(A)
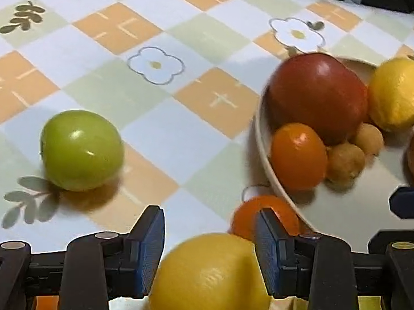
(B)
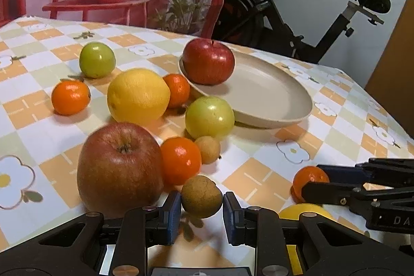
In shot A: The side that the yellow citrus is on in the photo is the right.
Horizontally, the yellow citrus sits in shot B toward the left.
